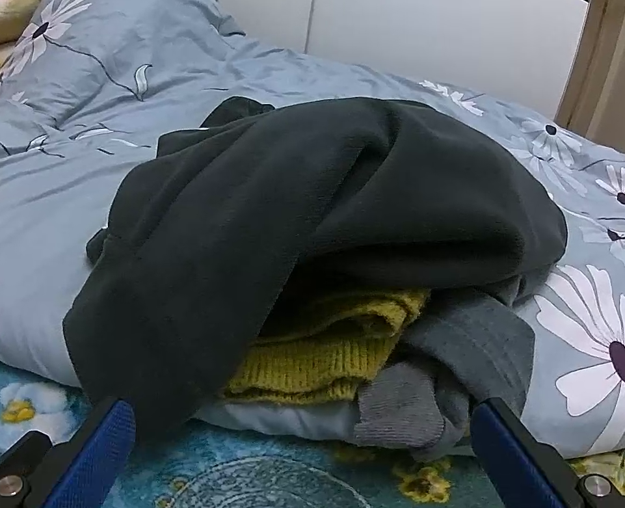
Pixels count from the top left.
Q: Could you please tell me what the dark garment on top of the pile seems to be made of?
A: It seems to be made of a soft fleece fabric.
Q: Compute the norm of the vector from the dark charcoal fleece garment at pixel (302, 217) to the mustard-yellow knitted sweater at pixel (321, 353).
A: Roughly 8.5 centimeters.
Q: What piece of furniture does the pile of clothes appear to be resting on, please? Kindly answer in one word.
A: Bed
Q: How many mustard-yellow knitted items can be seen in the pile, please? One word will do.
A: One
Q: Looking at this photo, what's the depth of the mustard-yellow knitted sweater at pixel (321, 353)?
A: It's about 21.9 centimeters away.
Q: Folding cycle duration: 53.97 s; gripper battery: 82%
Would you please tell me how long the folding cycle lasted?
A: The folding cycle lasted 53.97 seconds.
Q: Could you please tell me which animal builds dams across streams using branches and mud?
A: The beaver
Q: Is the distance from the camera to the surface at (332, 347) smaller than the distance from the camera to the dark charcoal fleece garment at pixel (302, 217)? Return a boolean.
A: False
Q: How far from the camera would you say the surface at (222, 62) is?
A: Roughly 88.3 centimeters from the viewpoint.
